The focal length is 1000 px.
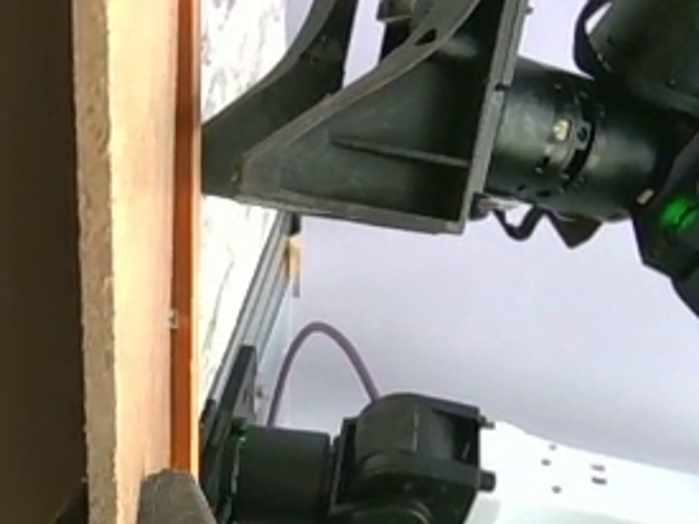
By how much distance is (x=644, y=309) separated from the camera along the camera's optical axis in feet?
2.86

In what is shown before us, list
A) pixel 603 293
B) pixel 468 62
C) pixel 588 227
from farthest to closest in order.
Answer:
1. pixel 603 293
2. pixel 588 227
3. pixel 468 62

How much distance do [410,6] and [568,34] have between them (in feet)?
1.20

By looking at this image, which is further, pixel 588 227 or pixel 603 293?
pixel 603 293

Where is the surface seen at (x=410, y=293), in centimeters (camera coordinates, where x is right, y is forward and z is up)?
(5.0, 88.0, -2.9)

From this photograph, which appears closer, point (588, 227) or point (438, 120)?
point (438, 120)

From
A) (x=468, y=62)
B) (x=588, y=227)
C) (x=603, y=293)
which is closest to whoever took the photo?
(x=468, y=62)

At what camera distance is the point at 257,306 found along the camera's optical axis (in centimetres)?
71.5

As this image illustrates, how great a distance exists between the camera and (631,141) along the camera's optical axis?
441 millimetres

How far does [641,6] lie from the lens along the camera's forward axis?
42.0 cm

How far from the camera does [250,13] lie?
59.2 cm

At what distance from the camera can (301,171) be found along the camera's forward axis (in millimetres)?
346

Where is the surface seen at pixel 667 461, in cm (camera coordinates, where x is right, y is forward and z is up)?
(28.4, 94.2, -18.3)

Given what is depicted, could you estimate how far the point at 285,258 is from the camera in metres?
0.84

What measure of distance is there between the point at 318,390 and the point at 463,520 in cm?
39.4

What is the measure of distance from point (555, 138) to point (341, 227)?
44.2 centimetres

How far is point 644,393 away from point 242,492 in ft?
1.51

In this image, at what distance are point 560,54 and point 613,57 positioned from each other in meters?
0.36

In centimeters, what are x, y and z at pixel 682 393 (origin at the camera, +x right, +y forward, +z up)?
(28.3, 90.6, -11.5)

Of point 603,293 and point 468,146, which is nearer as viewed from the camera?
point 468,146

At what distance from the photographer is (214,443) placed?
57.3 cm

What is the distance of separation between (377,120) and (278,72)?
8.1 centimetres

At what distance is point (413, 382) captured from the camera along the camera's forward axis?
0.92 metres
